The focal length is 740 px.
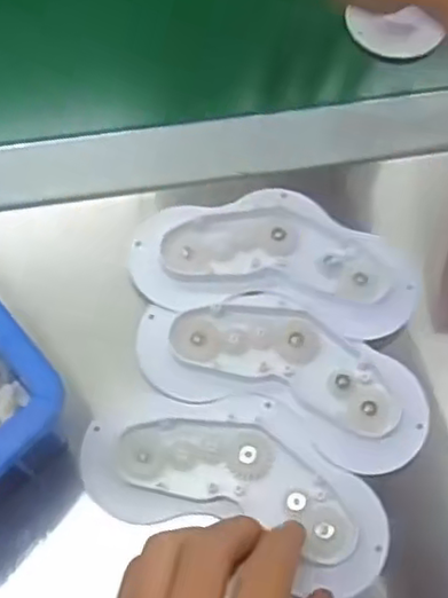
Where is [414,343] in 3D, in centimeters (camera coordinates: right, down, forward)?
(15.1, 3.6, 58.6)

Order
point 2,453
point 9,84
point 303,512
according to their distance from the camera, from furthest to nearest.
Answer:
point 9,84 → point 303,512 → point 2,453

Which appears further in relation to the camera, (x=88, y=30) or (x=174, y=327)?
(x=88, y=30)

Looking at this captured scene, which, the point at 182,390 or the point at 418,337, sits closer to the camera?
the point at 182,390

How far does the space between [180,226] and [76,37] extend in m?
0.252

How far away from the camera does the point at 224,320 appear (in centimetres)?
38.2

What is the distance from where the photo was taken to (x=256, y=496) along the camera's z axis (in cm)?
34.7

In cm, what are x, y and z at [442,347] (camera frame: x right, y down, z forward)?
(17.1, 3.9, 57.5)

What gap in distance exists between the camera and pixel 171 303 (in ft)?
1.255

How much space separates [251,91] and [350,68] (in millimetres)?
88

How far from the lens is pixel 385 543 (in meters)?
0.342

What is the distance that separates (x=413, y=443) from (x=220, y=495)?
98mm

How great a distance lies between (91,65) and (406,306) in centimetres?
33.0

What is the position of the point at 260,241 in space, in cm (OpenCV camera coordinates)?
(2.0, -3.1, 40.0)

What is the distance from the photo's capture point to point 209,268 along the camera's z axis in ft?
1.282

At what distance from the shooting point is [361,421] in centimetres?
36.1

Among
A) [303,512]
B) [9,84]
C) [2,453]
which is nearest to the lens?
[2,453]

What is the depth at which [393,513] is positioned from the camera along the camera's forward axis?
560 mm

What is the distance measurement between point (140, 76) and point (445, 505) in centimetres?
40.9

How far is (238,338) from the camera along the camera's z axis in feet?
1.240

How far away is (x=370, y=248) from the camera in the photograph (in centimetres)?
40.0

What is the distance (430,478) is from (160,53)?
1.294ft

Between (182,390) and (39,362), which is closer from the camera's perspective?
(39,362)
